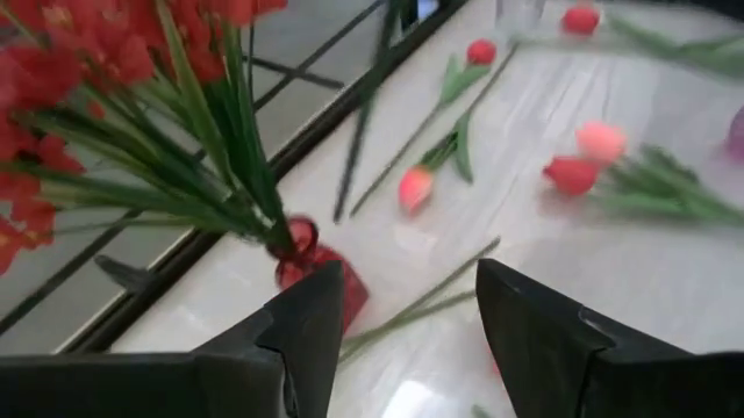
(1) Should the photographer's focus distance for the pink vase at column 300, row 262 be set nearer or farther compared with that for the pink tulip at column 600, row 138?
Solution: nearer
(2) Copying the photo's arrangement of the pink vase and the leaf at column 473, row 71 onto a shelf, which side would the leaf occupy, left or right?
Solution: right
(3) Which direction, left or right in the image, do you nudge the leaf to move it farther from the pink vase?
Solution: right
